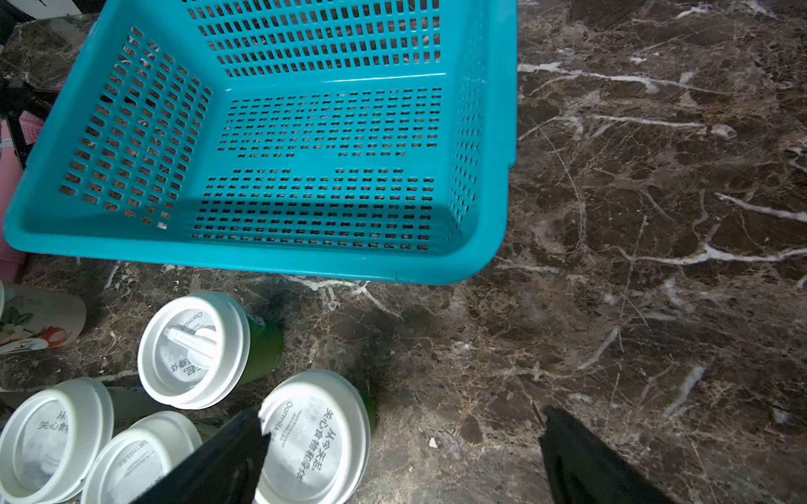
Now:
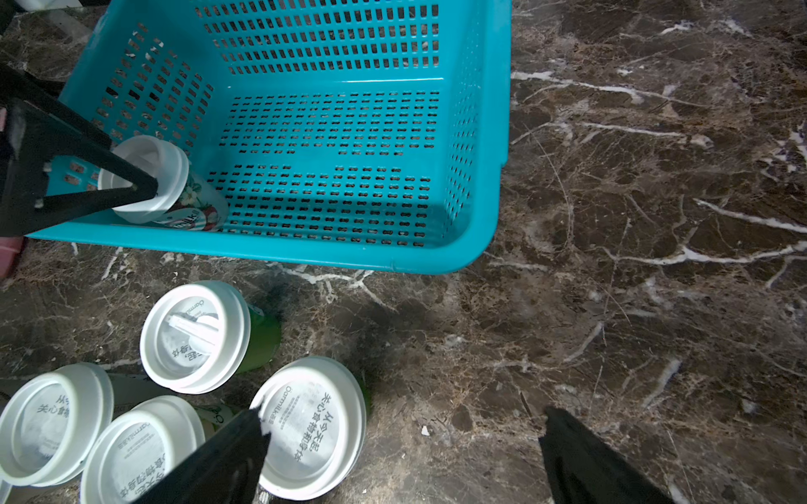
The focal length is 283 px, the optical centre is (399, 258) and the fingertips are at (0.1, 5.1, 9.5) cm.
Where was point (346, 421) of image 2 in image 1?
[349, 438]
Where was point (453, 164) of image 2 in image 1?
[457, 163]
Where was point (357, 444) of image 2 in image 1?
[361, 462]
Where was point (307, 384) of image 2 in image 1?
[308, 399]
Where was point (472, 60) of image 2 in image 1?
[475, 53]
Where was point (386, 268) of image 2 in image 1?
[387, 278]
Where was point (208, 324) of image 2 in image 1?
[206, 337]
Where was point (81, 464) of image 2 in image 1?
[81, 483]
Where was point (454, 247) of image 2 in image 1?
[460, 254]
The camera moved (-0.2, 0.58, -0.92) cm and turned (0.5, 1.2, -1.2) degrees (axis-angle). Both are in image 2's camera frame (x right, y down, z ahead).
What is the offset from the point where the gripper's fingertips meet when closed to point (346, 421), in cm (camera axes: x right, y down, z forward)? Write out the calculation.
Match in image 1: (349, 438)
Lens distortion: small
Without the rotation = (349, 438) rotated by (-0.5, -1.2, 1.2) degrees = (339, 441)
Disparity in y = 441 - 421 = 20 px
Pixels from centre = 441 - 258 = 183 px
Depth = (focal length * move down - pixels from centre * move ahead) / disparity = (283 * 0.58 - 183 * (-0.92)) / 20 = (164.14 - (-168.36)) / 20 = 332.5 / 20 = 16.6 cm
Right of the camera ≈ -3.1 cm
Down from the camera ≈ 8.9 cm
Offset = (right, down, depth) - fingertips = (-3.1, 8.9, 16.6) - (0.1, 5.1, 9.5) = (-3.2, 3.8, 7.1) cm
Is that point where the fingertips would close? no
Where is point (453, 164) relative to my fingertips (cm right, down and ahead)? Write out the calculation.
Match in image 1: (457, 163)
Lens distortion: small
Without the rotation = (457, 163) rotated by (-0.5, -1.2, 1.2) degrees = (453, 167)
Disparity in y = 167 - 164 = 3 px, too small to triangulate
Estimated depth ≈ 23.5 cm
Right of the camera ≈ 4.5 cm
Down from the camera ≈ -7.3 cm
Offset = (right, down, depth) - fingertips = (4.5, -7.3, 23.5) - (0.1, 5.1, 9.5) = (4.4, -12.4, 14.0) cm
Is that point where the fingertips would close? no
